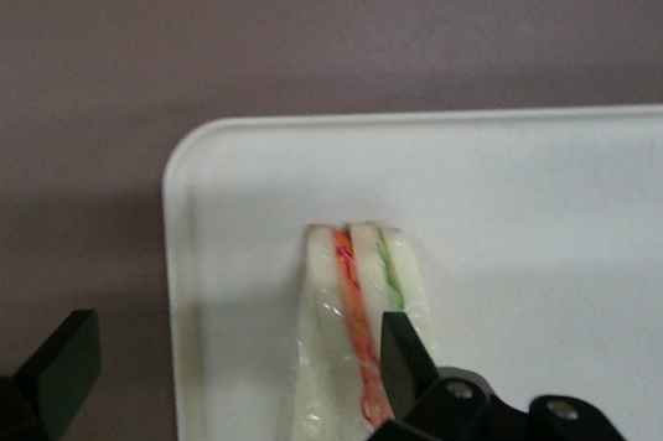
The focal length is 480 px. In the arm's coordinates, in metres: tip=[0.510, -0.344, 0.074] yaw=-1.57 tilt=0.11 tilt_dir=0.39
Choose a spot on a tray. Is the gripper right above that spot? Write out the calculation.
Tray: at (523, 183)
Where the gripper would land: (260, 260)
Offset right in the picture: about 0.128 m
Offset up in the picture: about 0.037 m
Picture right, in the arm's axes = (cos(yaw), sin(yaw)) = (cos(-1.57), sin(-1.57)) = (0.001, -1.000)
Picture up, in the arm's axes = (-sin(yaw), cos(yaw)) = (1.000, 0.001)
Move = offset right * picture right + offset up * picture up = 0.128 * (0.001, -1.000) + 0.037 * (1.000, 0.001) = (0.037, -0.128) m
Goal = tip + move = (0.510, -0.344) + (0.037, -0.128) = (0.547, -0.472) m
Distance to move = sqrt(0.037^2 + (-0.128)^2) = 0.133 m
Lined up (within 0.02 m)? 0.133 >= 0.02, so no
